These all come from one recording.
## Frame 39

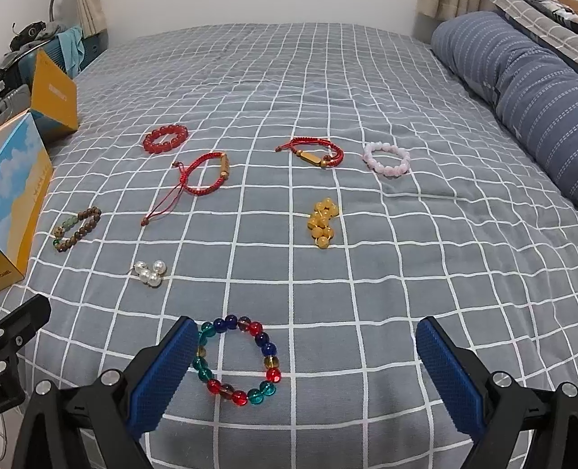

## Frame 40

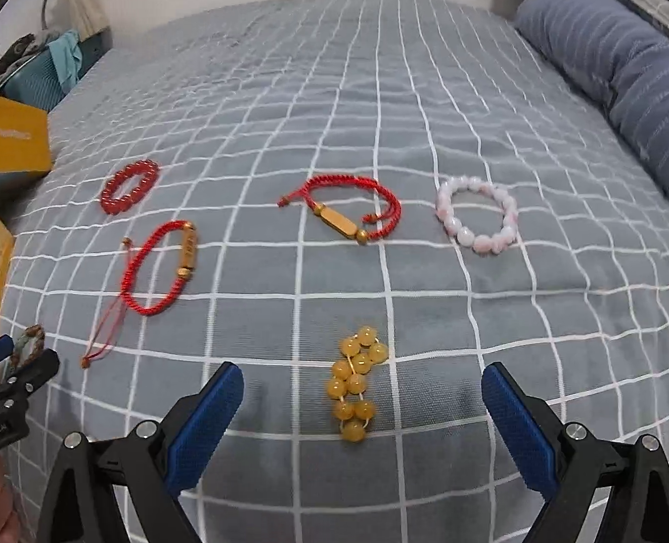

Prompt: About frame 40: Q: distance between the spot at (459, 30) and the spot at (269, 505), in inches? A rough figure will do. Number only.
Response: 35

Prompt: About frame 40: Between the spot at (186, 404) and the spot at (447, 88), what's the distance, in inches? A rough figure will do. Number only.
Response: 18

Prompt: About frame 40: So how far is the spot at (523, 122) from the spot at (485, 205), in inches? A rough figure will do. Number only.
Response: 8

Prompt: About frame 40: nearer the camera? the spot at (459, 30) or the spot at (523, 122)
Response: spot at (523, 122)

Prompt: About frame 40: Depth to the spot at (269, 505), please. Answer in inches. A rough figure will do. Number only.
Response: 4

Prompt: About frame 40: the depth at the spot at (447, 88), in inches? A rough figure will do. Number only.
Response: 14

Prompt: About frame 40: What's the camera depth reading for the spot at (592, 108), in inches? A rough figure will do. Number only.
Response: 15

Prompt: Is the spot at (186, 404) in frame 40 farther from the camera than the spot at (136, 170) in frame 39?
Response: No.

